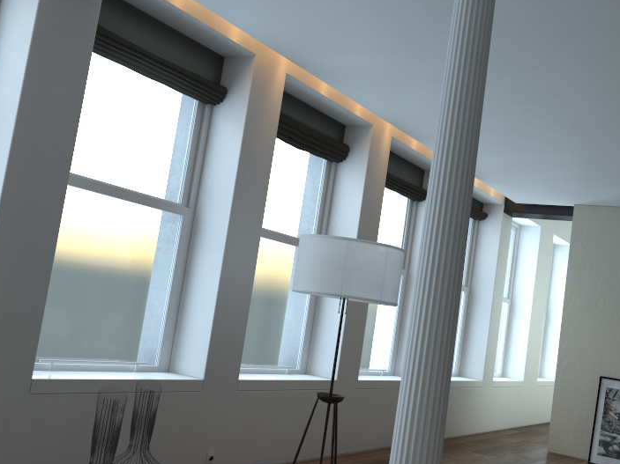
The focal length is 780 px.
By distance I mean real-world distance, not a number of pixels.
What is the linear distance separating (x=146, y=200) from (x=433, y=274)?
9.66 ft

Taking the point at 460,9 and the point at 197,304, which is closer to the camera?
the point at 460,9

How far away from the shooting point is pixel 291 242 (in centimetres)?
675

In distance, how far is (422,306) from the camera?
276 cm

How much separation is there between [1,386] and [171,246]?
174 centimetres

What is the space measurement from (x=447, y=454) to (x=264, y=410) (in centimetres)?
281

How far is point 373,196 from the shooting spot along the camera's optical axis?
7.25 m

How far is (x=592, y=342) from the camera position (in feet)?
30.2

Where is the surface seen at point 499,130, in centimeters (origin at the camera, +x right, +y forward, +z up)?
(162, 667, 87)

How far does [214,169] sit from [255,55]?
2.85 ft

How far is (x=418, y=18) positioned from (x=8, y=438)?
320 centimetres

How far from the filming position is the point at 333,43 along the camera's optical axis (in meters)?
5.12

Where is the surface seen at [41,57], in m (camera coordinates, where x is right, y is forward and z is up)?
(-1.40, 4.08, 0.91)

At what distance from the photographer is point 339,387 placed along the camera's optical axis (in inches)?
274

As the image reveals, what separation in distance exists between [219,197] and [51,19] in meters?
1.85

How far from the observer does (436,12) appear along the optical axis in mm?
4364

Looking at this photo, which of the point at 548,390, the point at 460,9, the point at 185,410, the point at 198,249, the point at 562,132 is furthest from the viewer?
the point at 548,390

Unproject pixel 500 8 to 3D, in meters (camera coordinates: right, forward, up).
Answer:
(1.02, 4.18, 1.20)

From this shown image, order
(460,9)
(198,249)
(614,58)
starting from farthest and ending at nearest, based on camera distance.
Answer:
(198,249) > (614,58) > (460,9)

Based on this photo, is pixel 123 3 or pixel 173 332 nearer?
pixel 123 3

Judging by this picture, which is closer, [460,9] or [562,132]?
[460,9]

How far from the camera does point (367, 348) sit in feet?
26.5

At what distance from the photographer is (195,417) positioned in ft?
17.5
